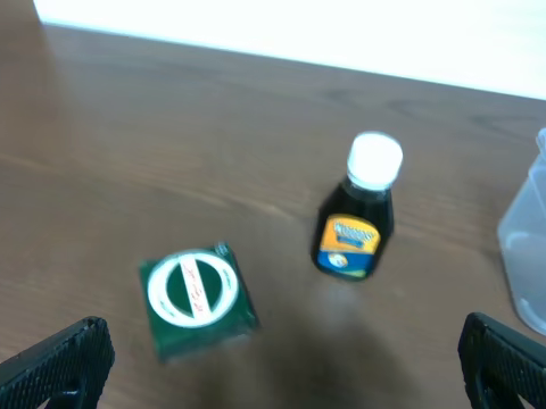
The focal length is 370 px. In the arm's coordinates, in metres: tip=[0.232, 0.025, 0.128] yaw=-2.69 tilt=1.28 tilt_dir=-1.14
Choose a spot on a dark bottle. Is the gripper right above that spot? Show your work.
Dark bottle: at (354, 231)
Where the gripper would land: below the picture
Error right in the picture ≈ 0.062 m
Error up in the picture ≈ 0.125 m
Picture right, in the arm's axes = (cos(yaw), sin(yaw)) = (cos(-2.69), sin(-2.69)) = (-0.900, -0.436)
Picture up, in the arm's axes = (-sin(yaw), cos(yaw)) = (0.436, -0.900)
Move = error right * picture right + error up * picture up = 0.062 * (-0.900, -0.436) + 0.125 * (0.436, -0.900) = (-0.001, -0.140) m
Goal = tip + move = (0.232, 0.025) + (-0.001, -0.140) = (0.231, -0.115) m
Distance to move = sqrt((-0.001)^2 + (-0.140)^2) = 0.140 m
Lined up (within 0.02 m)? 0.140 >= 0.02, so no
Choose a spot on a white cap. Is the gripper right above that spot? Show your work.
White cap: at (377, 152)
Where the gripper would land: below the picture
Error right in the picture ≈ 0.063 m
Error up in the picture ≈ 0.136 m
Picture right, in the arm's axes = (cos(yaw), sin(yaw)) = (cos(-2.69), sin(-2.69)) = (-0.900, -0.436)
Picture up, in the arm's axes = (-sin(yaw), cos(yaw)) = (0.436, -0.900)
Move = error right * picture right + error up * picture up = 0.063 * (-0.900, -0.436) + 0.136 * (0.436, -0.900) = (0.003, -0.150) m
Goal = tip + move = (0.232, 0.025) + (0.003, -0.150) = (0.235, -0.125) m
Distance to move = sqrt(0.003^2 + (-0.150)^2) = 0.150 m
Lined up (within 0.02 m)? 0.150 >= 0.02, so no
